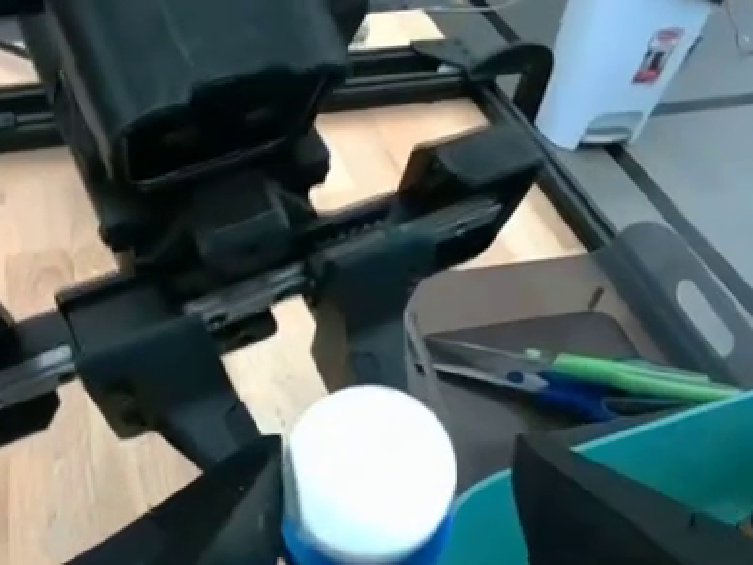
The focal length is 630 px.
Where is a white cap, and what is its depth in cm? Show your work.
Pixel: (368, 447)
Edge pixels: (287, 476), (455, 476)
Apparent size = 455 − 287 = 168 px
Actual size ≈ 2.7 cm
Distance = focal length × actual size / apparent size = 630 × 2.7 / 168 = 10.1 cm
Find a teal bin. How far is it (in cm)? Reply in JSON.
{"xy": [717, 455], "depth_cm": 31.8}
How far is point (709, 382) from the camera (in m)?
0.371
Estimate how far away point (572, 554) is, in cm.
8.4
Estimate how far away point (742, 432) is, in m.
0.307
